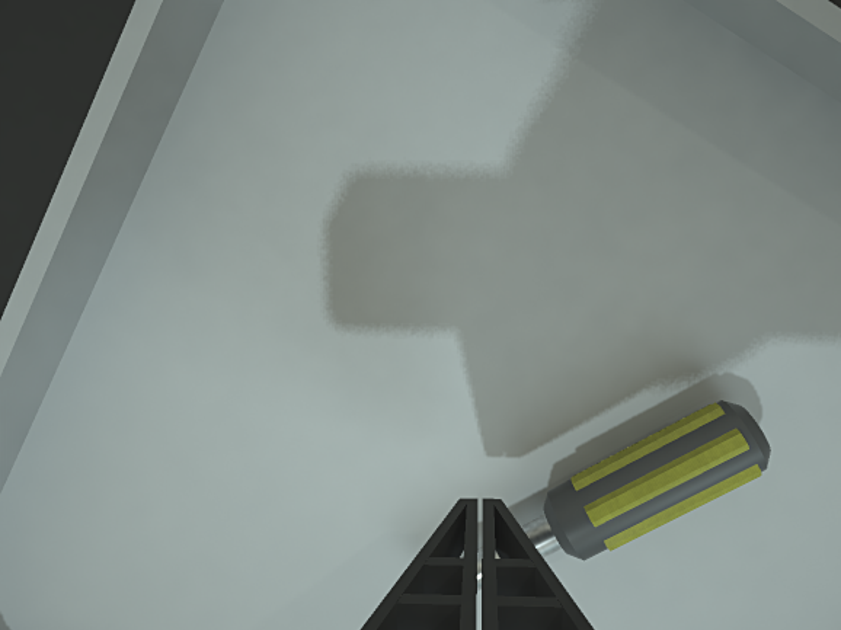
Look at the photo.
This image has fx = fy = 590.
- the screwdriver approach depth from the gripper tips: 6 mm.
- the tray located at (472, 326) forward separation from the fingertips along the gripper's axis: 28 mm.
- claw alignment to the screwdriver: Right 40 mm, then up 6 mm.
